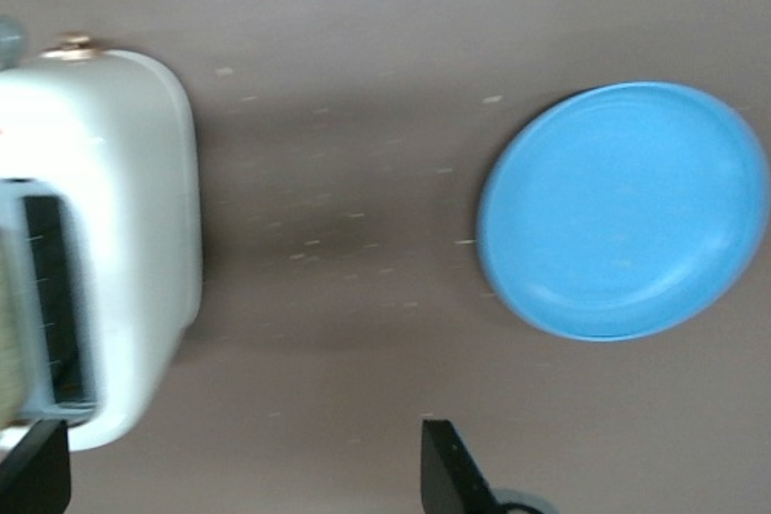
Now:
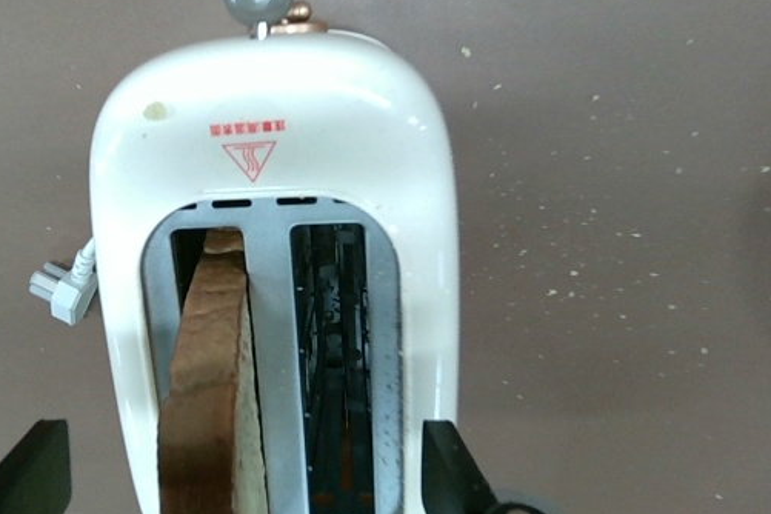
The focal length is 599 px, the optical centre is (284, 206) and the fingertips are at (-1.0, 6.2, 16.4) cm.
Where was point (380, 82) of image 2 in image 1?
[70, 106]
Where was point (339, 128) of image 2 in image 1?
[39, 135]
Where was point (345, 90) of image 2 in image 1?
[44, 111]
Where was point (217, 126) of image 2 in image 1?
out of view
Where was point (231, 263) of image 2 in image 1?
out of view
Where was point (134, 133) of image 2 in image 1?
out of view
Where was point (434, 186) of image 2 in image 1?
[111, 176]
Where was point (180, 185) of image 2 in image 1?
out of view
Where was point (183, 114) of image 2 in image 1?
out of view
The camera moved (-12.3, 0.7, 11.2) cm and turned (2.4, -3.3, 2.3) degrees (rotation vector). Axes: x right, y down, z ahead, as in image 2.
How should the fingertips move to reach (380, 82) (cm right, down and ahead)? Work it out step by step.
In image 1: (70, 106)
Lens distortion: small
With the camera's turn undone = (70, 106) rotated by (-2.4, 3.3, -2.3) degrees = (106, 141)
Disparity in x = 106 - 380 = -274 px
Pixels from centre = 106 - 284 = -178 px
Depth = (focal length × move right - pixels from centre × move ahead) / disparity = (599 × (-12.3) - (-178) × 11.2) / (-274) = (-7367.7 - (-1993.6)) / (-274) = -5374.1 / (-274) = 19.6 cm
Right of the camera = (x - centre x) × depth / focal length = (380 - 284) × 19.6 / 599 = 3.1 cm
Down from the camera = (y - centre y) × depth / focal length = (82 - 206) × 19.6 / 599 = -4.1 cm
Offset = (right, down, depth) - fingertips = (3.1, -4.1, 19.6) - (-1.0, 6.2, 16.4) = (4.1, -10.3, 3.2) cm
Would the fingertips close on that exact spot? no
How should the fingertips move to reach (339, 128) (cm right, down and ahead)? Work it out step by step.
In image 1: (39, 135)
Lens distortion: small
With the camera's turn undone = (39, 135) rotated by (-2.4, 3.3, -2.3) degrees = (77, 171)
Disparity in x = 77 - 339 = -262 px
Pixels from centre = 77 - 284 = -207 px
Depth = (focal length × move right - pixels from centre × move ahead) / disparity = (599 × (-12.3) - (-207) × 11.2) / (-262) = (-7367.7 - (-2318.4)) / (-262) = -5049.3 / (-262) = 19.3 cm
Right of the camera = (x - centre x) × depth / focal length = (339 - 284) × 19.3 / 599 = 1.8 cm
Down from the camera = (y - centre y) × depth / focal length = (128 - 206) × 19.3 / 599 = -2.5 cm
Offset = (right, down, depth) - fingertips = (1.8, -2.5, 19.3) - (-1.0, 6.2, 16.4) = (2.8, -8.7, 2.9) cm
Would the fingertips close on that exact spot? no
